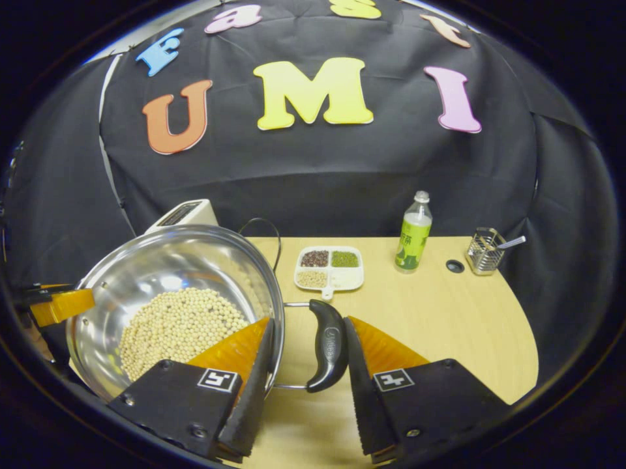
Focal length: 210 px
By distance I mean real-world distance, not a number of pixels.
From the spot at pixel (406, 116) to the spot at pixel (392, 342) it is 679 mm.
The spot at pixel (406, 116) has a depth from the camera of 509 mm.
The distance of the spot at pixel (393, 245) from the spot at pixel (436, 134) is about 436 mm.
